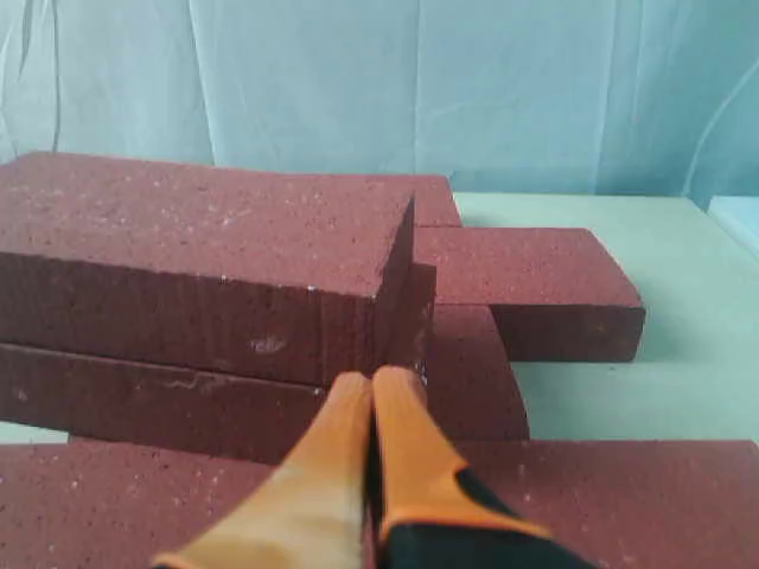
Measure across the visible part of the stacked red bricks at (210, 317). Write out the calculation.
Real span ≈ 14.9 cm
Opposite edges: (201, 450), (221, 169)
Span in pixels = √((221 - 201)² + (450 - 169)²) = 282 px
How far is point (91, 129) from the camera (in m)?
0.663
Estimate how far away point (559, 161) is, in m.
0.669
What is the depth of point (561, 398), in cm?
40.2
